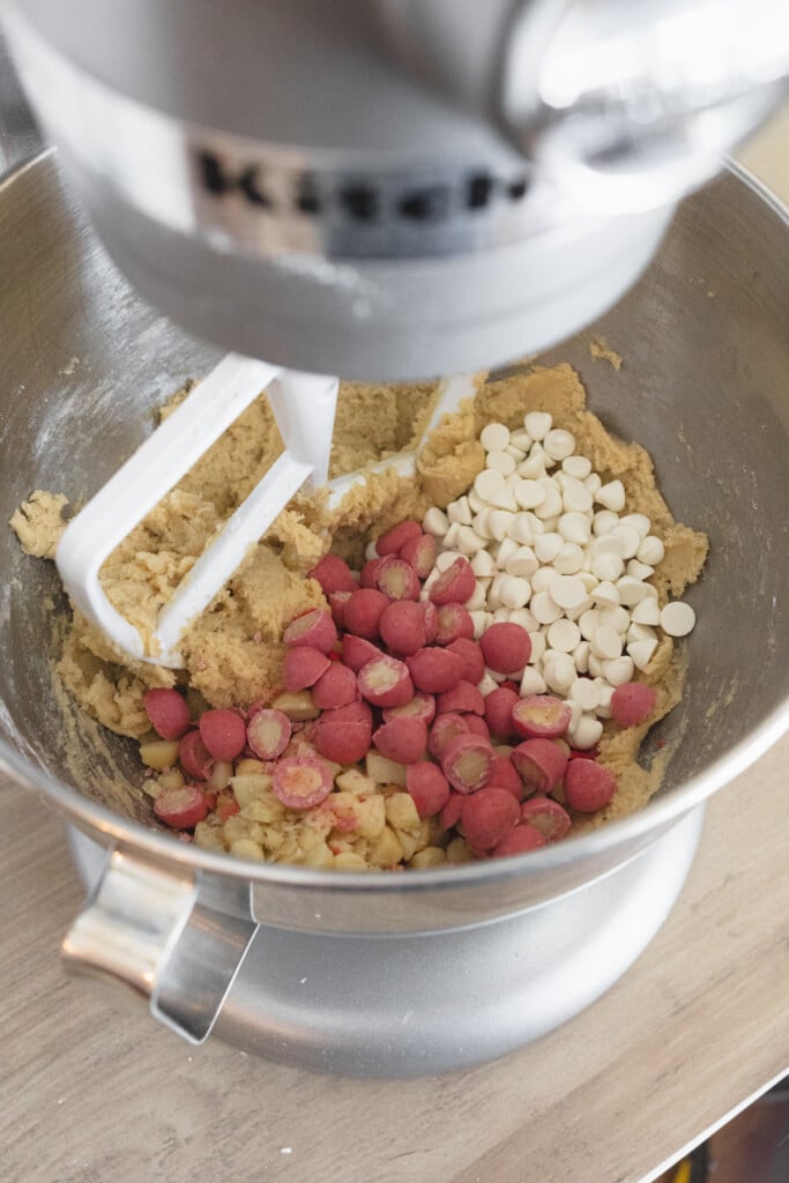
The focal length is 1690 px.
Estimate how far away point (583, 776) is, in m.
0.55
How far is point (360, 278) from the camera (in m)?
0.33
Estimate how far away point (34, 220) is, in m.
0.54
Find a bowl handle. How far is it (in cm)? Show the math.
Location: (158, 942)
Opposite edges: (95, 890), (225, 996)
Span in the image = sqrt((225 - 95)^2 + (996 - 890)^2) = 168 px
Real span ≈ 4.2 cm
Distance from the camera = focal length * real span / span in the image = 1690 * 4.2 / 168 = 42.2 cm
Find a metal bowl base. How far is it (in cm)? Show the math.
Location: (444, 976)
Opposite edges: (216, 1024), (661, 924)
Span in the image = sqrt((661 - 216)^2 + (1024 - 924)^2) = 456 px
Real span ≈ 14.0 cm
Distance from the camera = focal length * real span / span in the image = 1690 * 14.0 / 456 = 51.9 cm
